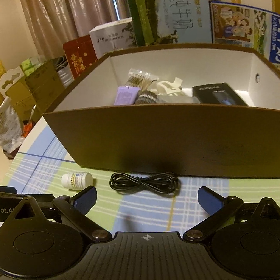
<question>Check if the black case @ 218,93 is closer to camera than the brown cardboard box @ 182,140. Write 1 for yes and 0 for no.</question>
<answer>0</answer>
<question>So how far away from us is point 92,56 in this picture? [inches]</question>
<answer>17.9 in</answer>
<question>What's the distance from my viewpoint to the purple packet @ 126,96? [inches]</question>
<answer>11.7 in</answer>
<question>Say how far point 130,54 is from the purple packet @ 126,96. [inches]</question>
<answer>4.7 in</answer>
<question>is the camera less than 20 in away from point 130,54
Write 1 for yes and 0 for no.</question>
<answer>1</answer>
